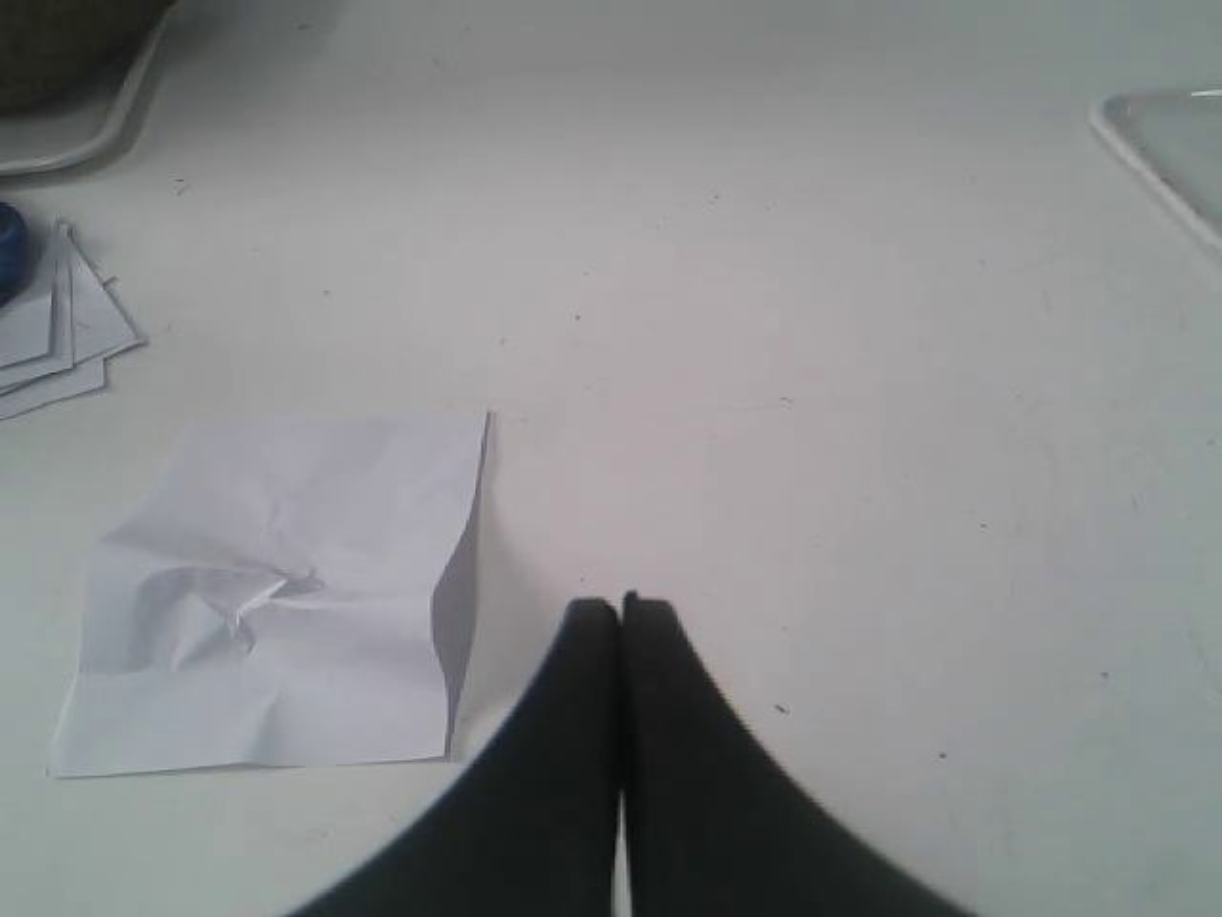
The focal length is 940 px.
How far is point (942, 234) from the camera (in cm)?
41.0
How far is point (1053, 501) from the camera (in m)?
0.300
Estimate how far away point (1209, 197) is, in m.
0.420
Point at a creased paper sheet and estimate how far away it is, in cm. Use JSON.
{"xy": [289, 595], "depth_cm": 26.8}
